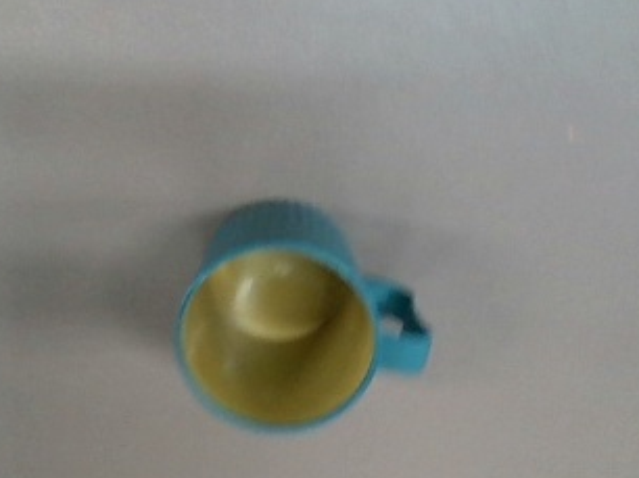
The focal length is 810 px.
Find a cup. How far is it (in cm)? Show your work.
Position in the image: (285, 332)
Edge pixels: (233, 214), (339, 412)
Apparent size = sqrt((339 - 233)^2 + (412 - 214)^2) = 225 px
Actual size: about 10.3 cm
Distance = focal length * actual size / apparent size = 810 * 10.3 / 225 = 37.1 cm
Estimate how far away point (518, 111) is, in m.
0.372
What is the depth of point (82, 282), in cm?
40.1
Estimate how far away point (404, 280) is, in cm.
39.7
